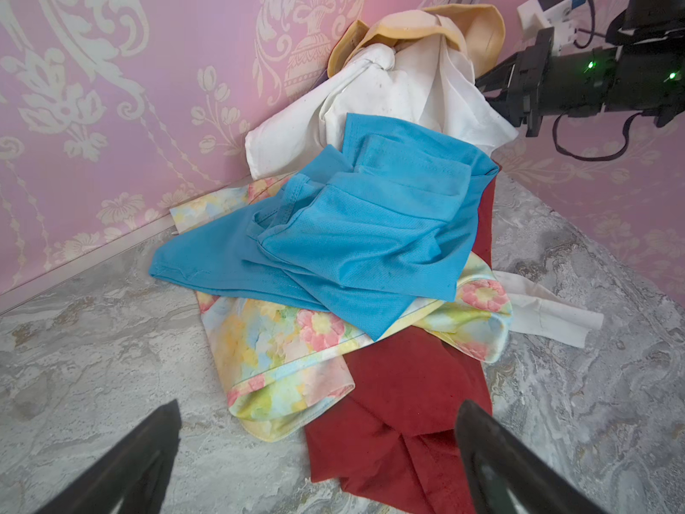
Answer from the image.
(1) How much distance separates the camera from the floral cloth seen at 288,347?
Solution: 24.6 centimetres
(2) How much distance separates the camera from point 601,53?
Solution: 30.4 centimetres
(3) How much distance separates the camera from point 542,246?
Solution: 47.6 centimetres
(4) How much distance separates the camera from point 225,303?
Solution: 29.4 centimetres
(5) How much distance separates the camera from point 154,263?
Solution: 30.2 centimetres
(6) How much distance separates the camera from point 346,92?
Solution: 34.0 centimetres
